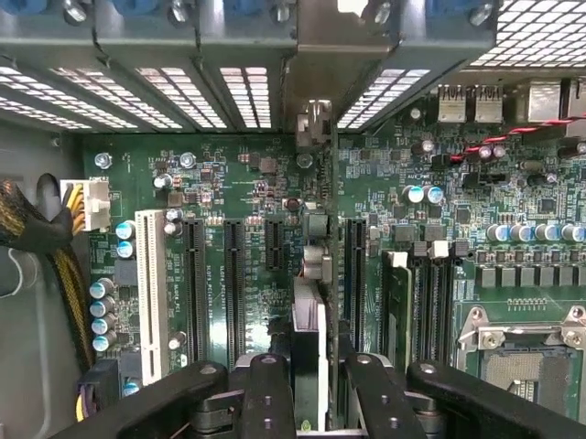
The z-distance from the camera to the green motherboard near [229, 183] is 0.182 m.
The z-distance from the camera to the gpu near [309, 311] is 0.123 m.
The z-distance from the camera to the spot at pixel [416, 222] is 0.187 m.
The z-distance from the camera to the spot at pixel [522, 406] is 0.083 m.
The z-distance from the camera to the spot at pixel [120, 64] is 0.084 m.
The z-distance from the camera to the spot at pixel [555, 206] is 0.189 m.
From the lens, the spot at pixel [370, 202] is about 0.185 m away.
